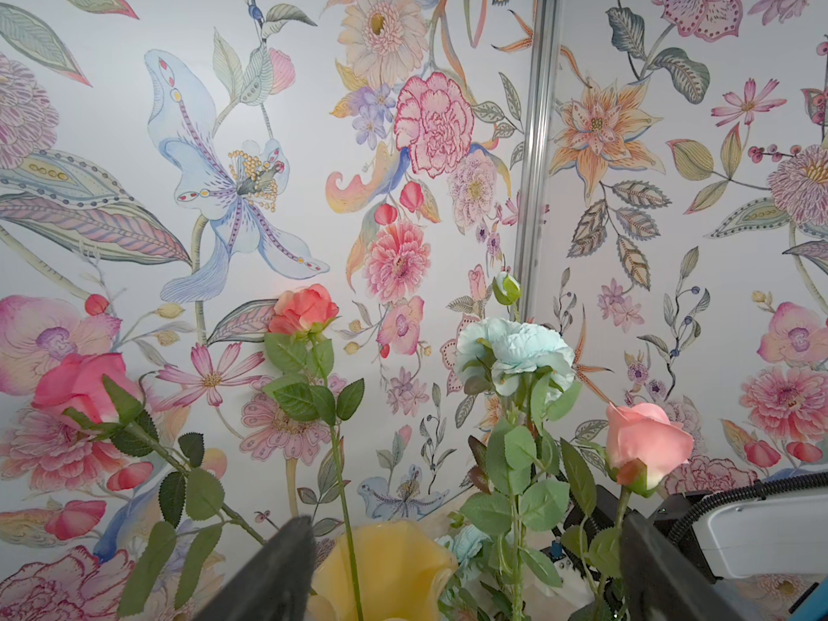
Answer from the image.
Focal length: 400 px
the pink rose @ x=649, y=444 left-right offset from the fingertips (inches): 4.8 to the right
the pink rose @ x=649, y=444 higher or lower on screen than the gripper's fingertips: higher
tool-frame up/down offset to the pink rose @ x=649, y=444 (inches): 4.2 down
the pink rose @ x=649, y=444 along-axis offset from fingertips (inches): 5.6
